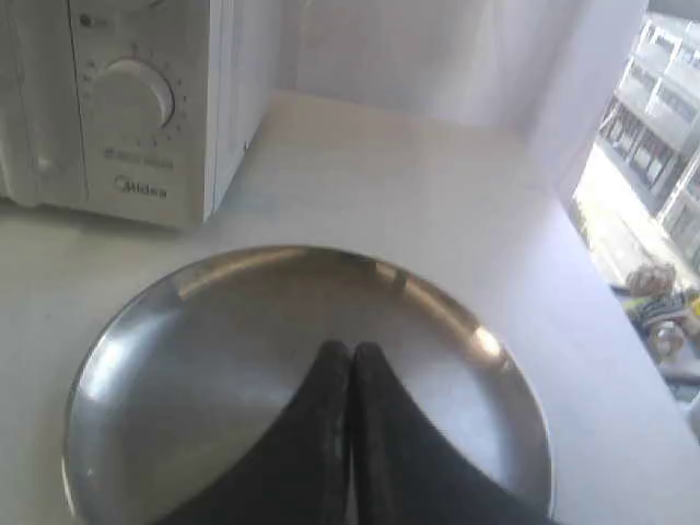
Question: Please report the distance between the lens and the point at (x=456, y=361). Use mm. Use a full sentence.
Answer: The distance between the lens and the point at (x=456, y=361) is 349 millimeters.

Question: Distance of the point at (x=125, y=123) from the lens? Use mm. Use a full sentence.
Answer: Looking through the camera, the point at (x=125, y=123) is about 345 millimeters away.

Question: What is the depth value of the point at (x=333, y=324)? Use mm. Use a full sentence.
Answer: From the look of it, the point at (x=333, y=324) is 360 millimeters from the camera.

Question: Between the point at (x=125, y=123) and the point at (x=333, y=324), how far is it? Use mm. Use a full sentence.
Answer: As the crow flies, the point at (x=333, y=324) to the point at (x=125, y=123) is 186 millimeters.

